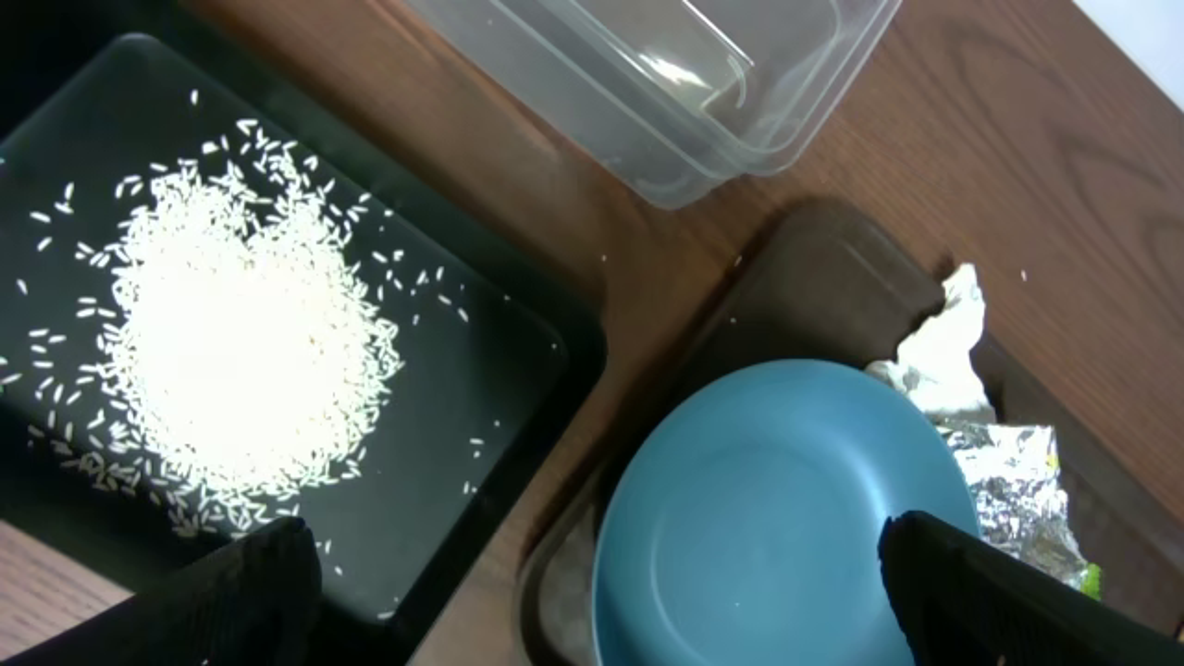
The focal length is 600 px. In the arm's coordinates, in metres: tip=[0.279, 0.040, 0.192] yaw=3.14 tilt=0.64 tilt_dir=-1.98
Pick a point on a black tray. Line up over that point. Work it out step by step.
Black tray: pixel (504, 369)
Going straight down, the gripper lands at: (474, 455)
Gap right in the image ≈ 0.012 m
Gap up in the image ≈ 0.041 m
Image right, in the arm's axes = (cos(yaw), sin(yaw)) = (cos(3.14), sin(3.14)) = (-1.000, 0.002)
Image up, in the arm's axes = (-sin(yaw), cos(yaw)) = (-0.002, -1.000)
Move = gap right · image right + gap up · image up = 0.012 · (-1.000, 0.002) + 0.041 · (-0.002, -1.000) = (-0.012, -0.041) m
New position = tip + move = (0.279, 0.040) + (-0.012, -0.041) = (0.267, -0.001) m
Length of the move = √((-0.012)² + (-0.041)²) = 0.043 m
Lined up already (within 0.02 m)? 0.043 ≥ 0.02, so no
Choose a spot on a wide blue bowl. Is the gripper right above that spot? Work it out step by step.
Wide blue bowl: pixel (796, 456)
Going straight down, the gripper lands at: (474, 455)
Gap right in the image ≈ 0.169 m
Gap up in the image ≈ -0.003 m
Image right, in the arm's axes = (cos(yaw), sin(yaw)) = (cos(3.14), sin(3.14)) = (-1.000, 0.002)
Image up, in the arm's axes = (-sin(yaw), cos(yaw)) = (-0.002, -1.000)
Move = gap right · image right + gap up · image up = 0.169 · (-1.000, 0.002) + (-0.003) · (-0.002, -1.000) = (-0.169, 0.003) m
New position = tip + move = (0.279, 0.040) + (-0.169, 0.003) = (0.110, 0.043) m
Length of the move = √((-0.169)² + 0.003²) = 0.169 m
Lined up (within 0.02 m)? 0.169 ≥ 0.02, so no
